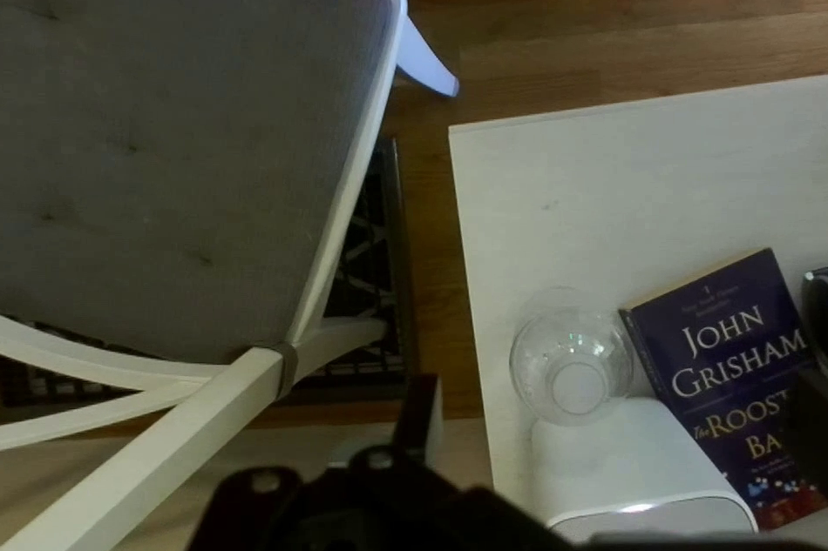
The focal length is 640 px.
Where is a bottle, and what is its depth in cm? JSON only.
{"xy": [574, 370], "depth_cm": 28.4}
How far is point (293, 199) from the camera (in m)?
0.63
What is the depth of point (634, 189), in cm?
46.2
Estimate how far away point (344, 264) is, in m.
1.18
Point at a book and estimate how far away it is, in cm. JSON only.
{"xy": [722, 373], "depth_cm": 44.3}
